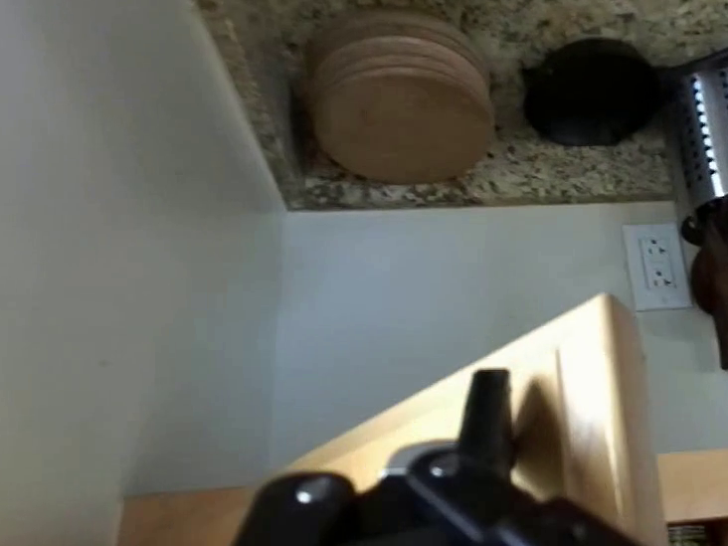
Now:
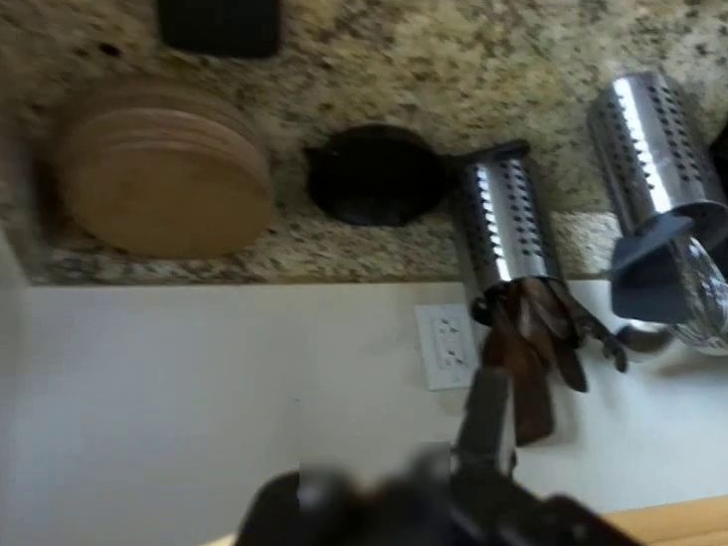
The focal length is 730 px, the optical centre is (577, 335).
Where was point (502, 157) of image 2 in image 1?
[721, 65]
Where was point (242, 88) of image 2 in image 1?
[466, 10]
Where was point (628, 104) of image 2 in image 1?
out of view
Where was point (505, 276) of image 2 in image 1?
[719, 192]
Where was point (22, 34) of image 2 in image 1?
out of view
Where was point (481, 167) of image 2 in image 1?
[698, 77]
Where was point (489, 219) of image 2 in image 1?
[705, 132]
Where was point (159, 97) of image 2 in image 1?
[391, 25]
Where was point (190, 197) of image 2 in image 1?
[419, 122]
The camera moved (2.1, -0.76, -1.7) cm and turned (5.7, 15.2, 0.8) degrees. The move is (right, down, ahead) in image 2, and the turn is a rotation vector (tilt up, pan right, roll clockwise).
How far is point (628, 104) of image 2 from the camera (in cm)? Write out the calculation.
Match in image 1: out of view, so can't triangulate
Depth ~ 81.3 cm
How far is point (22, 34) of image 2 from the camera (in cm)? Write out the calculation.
Match in image 1: out of view, so can't triangulate
Depth ~ 60.9 cm
